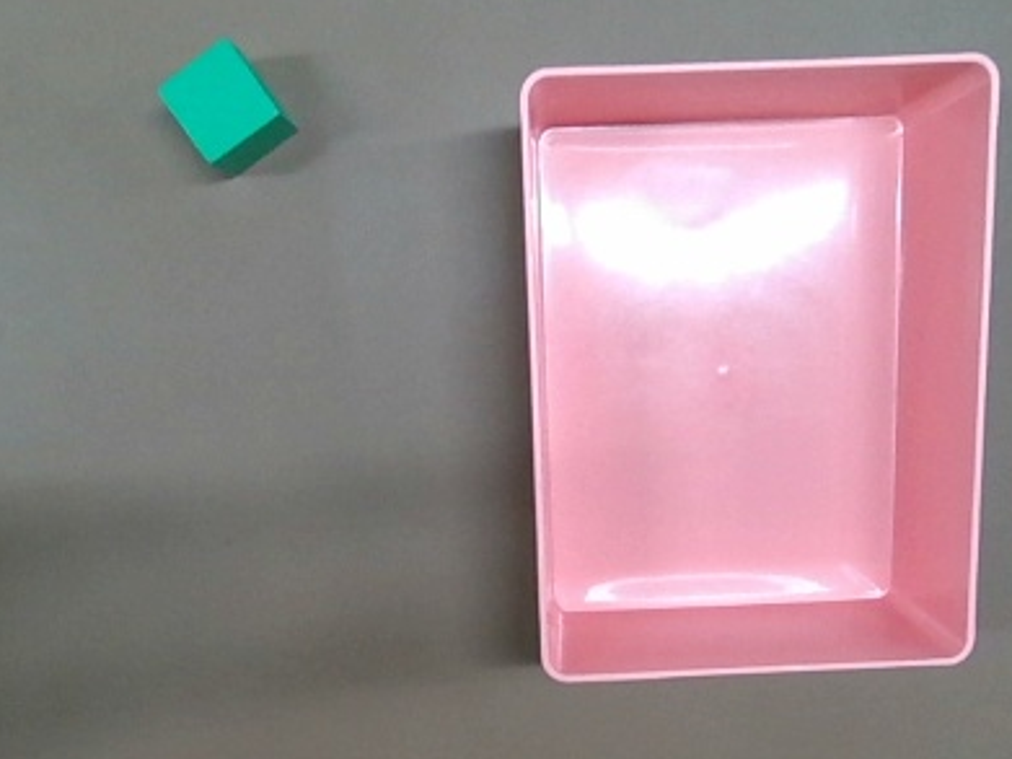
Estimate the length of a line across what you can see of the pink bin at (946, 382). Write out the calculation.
Real span ~ 32.6 cm
Opposite edges: (757, 65), (777, 668)
Span in pixels = sqrt((777 - 757)**2 + (668 - 65)**2) = 603 px
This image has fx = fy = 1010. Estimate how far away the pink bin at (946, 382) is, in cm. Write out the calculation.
Depth = focal length * real span / span in pixels = 1010 * 32.6 / 603 = 54.6 cm
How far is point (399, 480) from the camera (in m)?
0.633
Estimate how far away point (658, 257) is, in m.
0.607
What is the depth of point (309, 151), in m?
0.592
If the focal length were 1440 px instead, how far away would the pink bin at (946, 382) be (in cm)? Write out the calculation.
Depth = focal length * real span / span in pixels = 1440 * 32.6 / 603 = 77.9 cm
